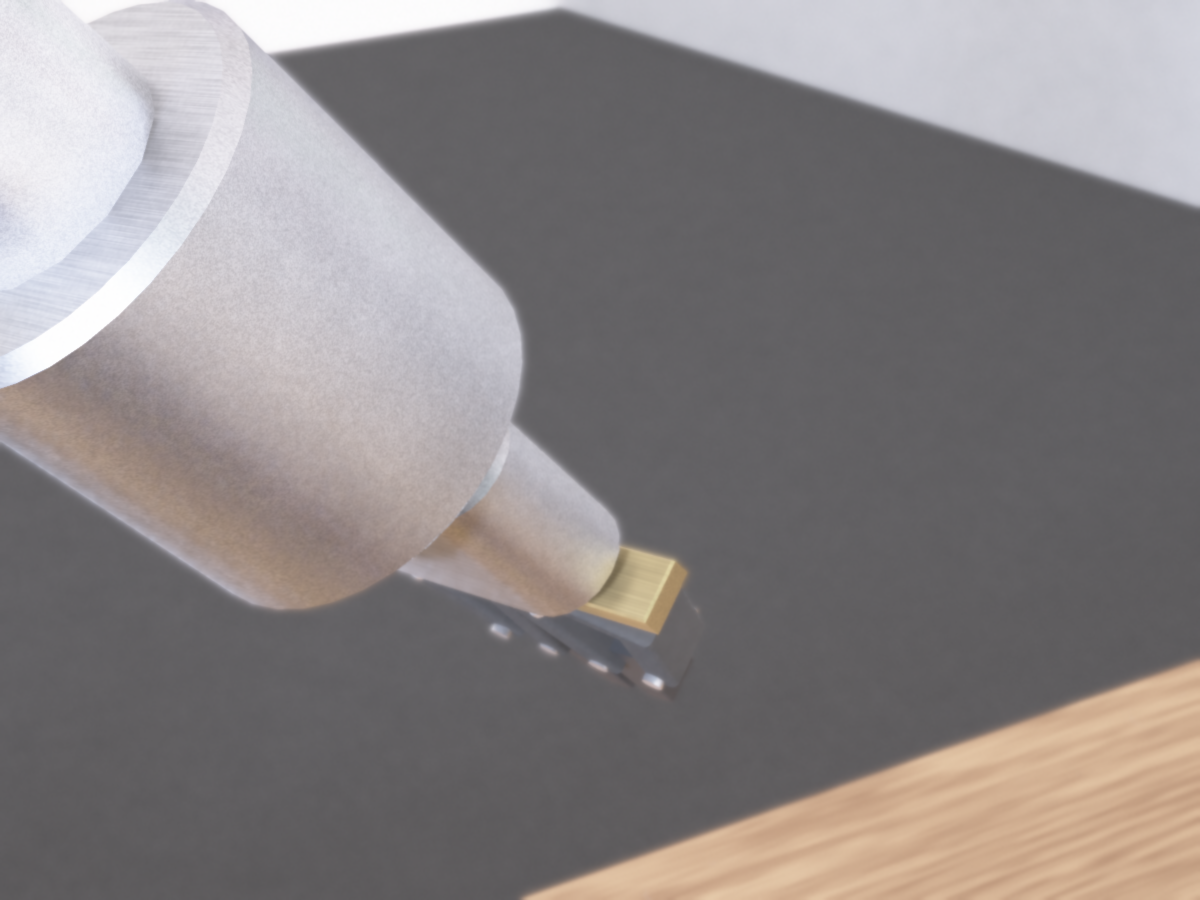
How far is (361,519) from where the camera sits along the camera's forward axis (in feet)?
0.947

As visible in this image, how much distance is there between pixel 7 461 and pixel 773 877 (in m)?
2.170

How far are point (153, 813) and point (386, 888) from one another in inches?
12.23

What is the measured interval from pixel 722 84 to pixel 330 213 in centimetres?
409.4

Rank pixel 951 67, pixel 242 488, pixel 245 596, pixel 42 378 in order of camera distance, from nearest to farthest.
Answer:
pixel 42 378 < pixel 242 488 < pixel 245 596 < pixel 951 67

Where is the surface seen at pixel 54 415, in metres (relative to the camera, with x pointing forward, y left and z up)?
(0.259, 0.079, 0.005)

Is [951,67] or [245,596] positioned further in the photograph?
[951,67]

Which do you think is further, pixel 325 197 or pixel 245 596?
pixel 245 596

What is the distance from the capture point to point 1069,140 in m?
3.733

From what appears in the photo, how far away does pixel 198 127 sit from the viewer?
0.255 m

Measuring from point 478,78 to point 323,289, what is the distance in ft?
13.701

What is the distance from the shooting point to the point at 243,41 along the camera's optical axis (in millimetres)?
266

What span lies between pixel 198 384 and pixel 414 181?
3.561 meters

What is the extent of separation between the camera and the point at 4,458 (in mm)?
2783

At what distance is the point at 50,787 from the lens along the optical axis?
2.105 metres

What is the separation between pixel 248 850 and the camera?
2004mm

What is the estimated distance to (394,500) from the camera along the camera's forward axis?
29.0 cm

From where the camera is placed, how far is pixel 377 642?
2.341m

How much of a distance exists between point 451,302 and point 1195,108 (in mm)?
3461

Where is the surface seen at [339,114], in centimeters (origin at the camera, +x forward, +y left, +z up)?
(413.7, 60.4, 77.8)

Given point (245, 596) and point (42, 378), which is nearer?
point (42, 378)

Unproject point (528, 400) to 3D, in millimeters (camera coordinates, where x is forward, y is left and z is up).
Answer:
(2909, 117, 81)

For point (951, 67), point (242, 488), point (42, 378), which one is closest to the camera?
point (42, 378)
